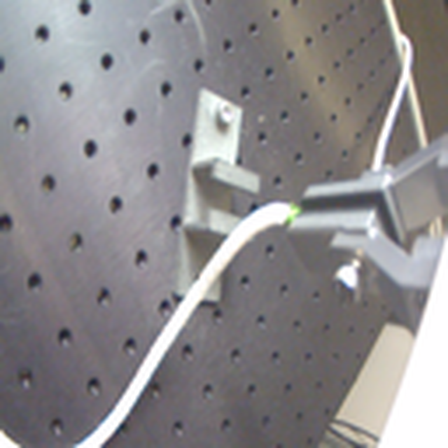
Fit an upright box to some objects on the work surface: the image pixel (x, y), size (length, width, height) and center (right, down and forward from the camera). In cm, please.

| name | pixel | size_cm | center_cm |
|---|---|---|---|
| gray plastic bracket | [215, 173] | [8.6, 3.1, 2.8] | [-0.1, -1.3, 20.1] |

